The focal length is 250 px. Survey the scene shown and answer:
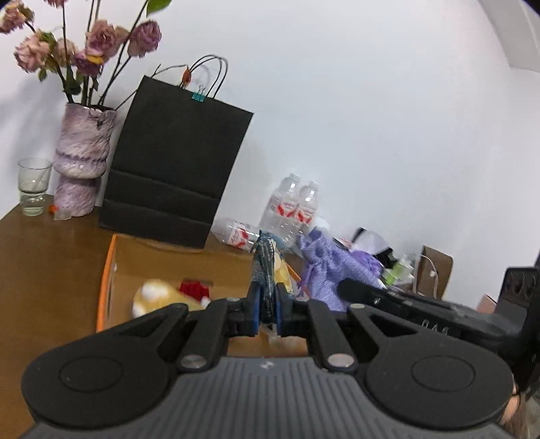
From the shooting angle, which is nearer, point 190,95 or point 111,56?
point 111,56

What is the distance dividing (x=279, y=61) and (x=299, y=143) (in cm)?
24.6

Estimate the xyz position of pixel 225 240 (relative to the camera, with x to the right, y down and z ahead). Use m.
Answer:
(-0.111, 0.037, 0.651)

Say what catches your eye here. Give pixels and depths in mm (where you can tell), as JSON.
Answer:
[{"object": "open orange-rimmed cardboard box", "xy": [111, 270]}, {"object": "matte black paper bag", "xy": [176, 179], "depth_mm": 507}, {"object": "fuzzy yellow plush toy", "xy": [159, 297], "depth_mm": 264}, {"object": "mottled purple vase", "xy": [83, 159], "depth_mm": 399}]

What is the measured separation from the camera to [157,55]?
46.0 centimetres

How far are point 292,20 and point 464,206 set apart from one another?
1.405 metres

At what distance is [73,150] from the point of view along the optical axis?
378mm

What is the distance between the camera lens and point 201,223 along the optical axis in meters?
0.566

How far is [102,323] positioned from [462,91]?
1522mm

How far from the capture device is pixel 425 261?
99.0cm

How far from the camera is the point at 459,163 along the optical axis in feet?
3.372

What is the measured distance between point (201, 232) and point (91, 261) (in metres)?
0.267

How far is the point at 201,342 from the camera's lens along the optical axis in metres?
0.069

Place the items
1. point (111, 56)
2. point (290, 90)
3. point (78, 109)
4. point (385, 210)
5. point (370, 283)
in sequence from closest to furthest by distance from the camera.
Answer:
point (370, 283) < point (111, 56) < point (78, 109) < point (290, 90) < point (385, 210)

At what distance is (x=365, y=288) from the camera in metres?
0.196

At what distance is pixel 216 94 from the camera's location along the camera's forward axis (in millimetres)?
561

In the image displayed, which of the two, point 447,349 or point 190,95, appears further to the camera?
point 190,95

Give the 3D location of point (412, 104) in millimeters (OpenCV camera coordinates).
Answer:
(559, -474, 775)
